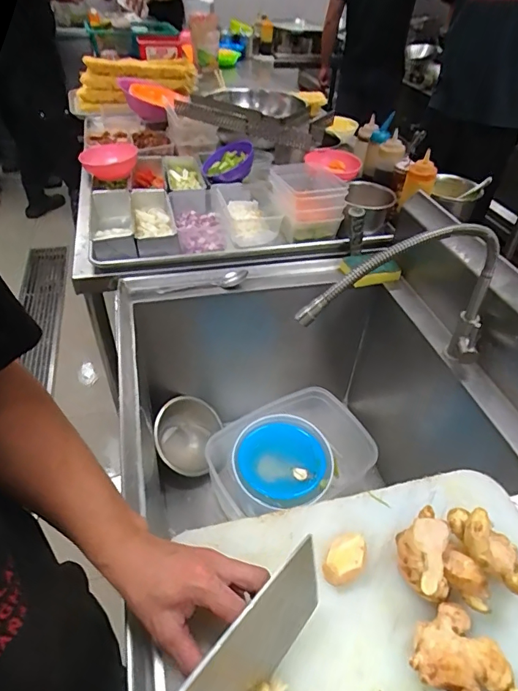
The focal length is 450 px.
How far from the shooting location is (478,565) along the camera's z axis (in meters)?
0.41

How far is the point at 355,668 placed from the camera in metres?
0.39

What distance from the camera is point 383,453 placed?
109.5 centimetres

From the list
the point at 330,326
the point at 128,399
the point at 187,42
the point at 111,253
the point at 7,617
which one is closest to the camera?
the point at 7,617

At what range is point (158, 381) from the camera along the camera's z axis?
1.01m

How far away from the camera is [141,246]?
872 mm

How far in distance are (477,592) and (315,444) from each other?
542 millimetres

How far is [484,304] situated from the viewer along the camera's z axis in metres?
0.72

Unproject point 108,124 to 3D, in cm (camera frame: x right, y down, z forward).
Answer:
(-48.9, -72.0, 145.6)

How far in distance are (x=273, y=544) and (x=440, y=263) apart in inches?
25.21

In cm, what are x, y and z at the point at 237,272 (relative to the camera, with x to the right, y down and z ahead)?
(-4.2, -14.7, 89.8)

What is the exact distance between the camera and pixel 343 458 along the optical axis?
3.544ft

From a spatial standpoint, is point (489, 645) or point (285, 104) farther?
point (285, 104)

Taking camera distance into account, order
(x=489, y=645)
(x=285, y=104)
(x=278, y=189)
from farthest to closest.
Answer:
(x=285, y=104) → (x=278, y=189) → (x=489, y=645)

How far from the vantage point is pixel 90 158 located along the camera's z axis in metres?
1.04

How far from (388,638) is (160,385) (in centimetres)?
71.7

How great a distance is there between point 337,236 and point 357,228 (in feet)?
0.23

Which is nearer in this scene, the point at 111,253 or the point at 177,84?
the point at 111,253

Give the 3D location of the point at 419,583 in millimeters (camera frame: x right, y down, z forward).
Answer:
(147, 217, 410)

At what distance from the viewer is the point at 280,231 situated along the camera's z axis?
99.9cm

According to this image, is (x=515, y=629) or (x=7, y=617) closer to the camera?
(x=7, y=617)

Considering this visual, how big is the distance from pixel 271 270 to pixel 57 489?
0.65m

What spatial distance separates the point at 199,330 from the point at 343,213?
392 millimetres
